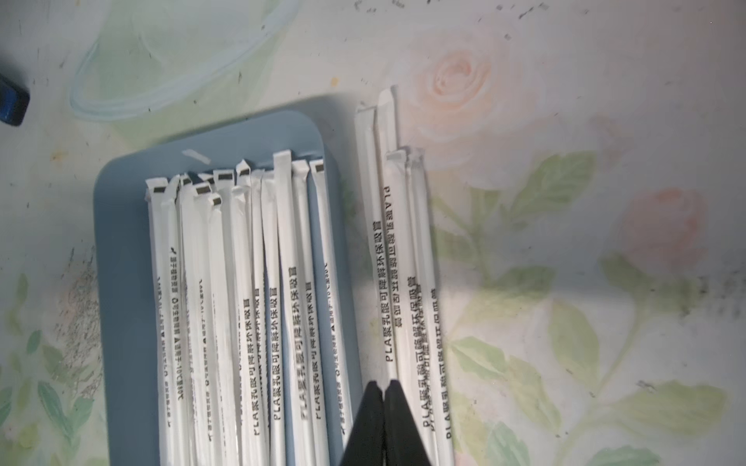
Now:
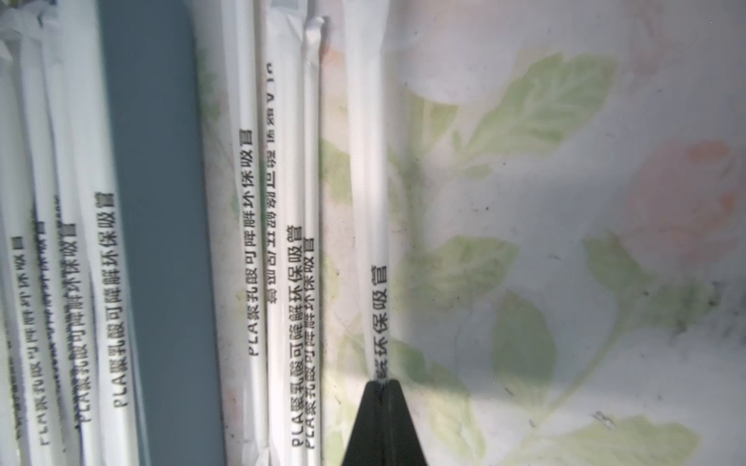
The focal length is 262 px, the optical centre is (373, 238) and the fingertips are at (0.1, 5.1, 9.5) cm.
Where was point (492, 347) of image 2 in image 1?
[551, 340]
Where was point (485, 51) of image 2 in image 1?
[511, 158]
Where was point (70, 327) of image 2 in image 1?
[271, 353]
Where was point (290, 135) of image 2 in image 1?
[404, 221]
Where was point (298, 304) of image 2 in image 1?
[418, 326]
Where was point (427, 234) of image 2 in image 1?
[493, 269]
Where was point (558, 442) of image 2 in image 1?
[615, 408]
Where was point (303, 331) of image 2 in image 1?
[422, 344]
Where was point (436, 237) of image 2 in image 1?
[499, 270]
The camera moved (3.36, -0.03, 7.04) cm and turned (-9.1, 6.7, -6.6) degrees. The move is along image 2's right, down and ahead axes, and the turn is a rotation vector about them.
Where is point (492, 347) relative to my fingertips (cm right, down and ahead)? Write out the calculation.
Same point in image 1: (551, 340)
Lens distortion: small
With the camera's turn undone = (551, 340) rotated by (9.1, -6.7, 6.6) degrees = (493, 305)
Shift in y = 305 - 347 = -42 px
Pixels from centre = 305 - 238 = 67 px
Depth = (focal length * move down - pixels from centre * move ahead) / shift = (262 * (-0.03) - 67 * 7.04) / (-42) = (-7.86 - 471.68) / (-42) = -479.54 / (-42) = 11.4 cm
Right of the camera ≈ 5.2 cm
Down from the camera ≈ 4.4 cm
Offset = (right, down, depth) - fingertips = (5.2, 4.4, 11.4) - (0.1, 5.1, 9.5) = (5.1, -0.7, 1.9) cm
Between the fingers? no
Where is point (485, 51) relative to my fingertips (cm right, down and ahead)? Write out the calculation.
Same point in image 1: (511, 158)
Lens distortion: small
With the camera's turn undone = (511, 158) rotated by (9.1, -6.7, 6.6) degrees = (491, 131)
Shift in y = 131 - 51 = 80 px
Pixels from centre = 131 - 238 = -107 px
Depth = (focal length * move down - pixels from centre * move ahead) / shift = (262 * (-0.03) - (-107) * 7.04) / 80 = (-7.86 - (-753.28)) / 80 = 745.42 / 80 = 9.3 cm
Right of the camera ≈ 4.0 cm
Down from the camera ≈ -6.2 cm
Offset = (right, down, depth) - fingertips = (4.0, -6.2, 9.3) - (0.1, 5.1, 9.5) = (3.9, -11.3, -0.2) cm
Between the fingers? no
